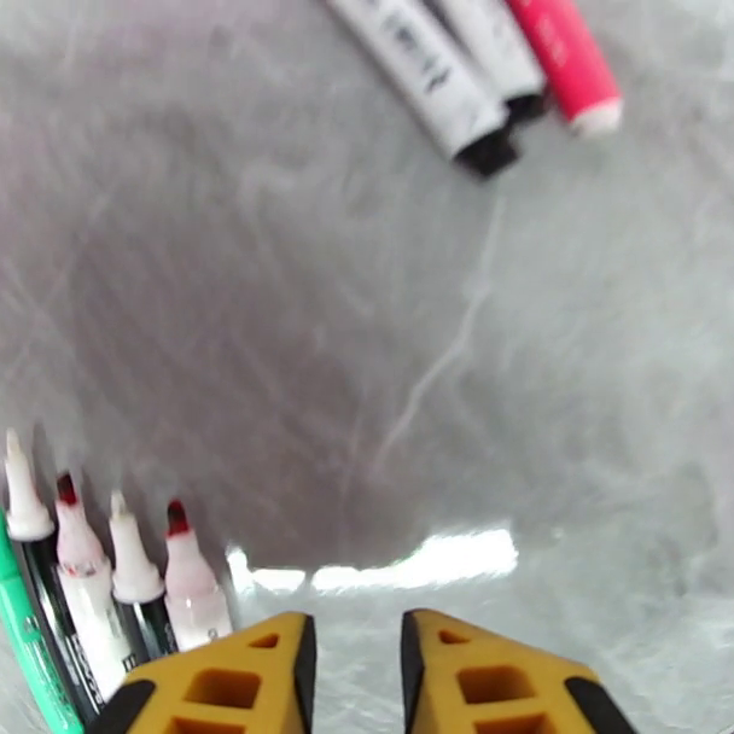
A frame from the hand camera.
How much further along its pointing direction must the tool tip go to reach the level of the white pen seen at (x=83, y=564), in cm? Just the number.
1.5
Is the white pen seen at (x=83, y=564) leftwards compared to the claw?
Yes
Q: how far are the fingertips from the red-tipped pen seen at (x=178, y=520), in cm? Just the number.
5.2
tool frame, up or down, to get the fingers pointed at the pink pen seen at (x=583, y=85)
up
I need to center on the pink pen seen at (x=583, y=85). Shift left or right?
right
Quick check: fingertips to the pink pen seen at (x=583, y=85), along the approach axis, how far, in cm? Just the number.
6.5
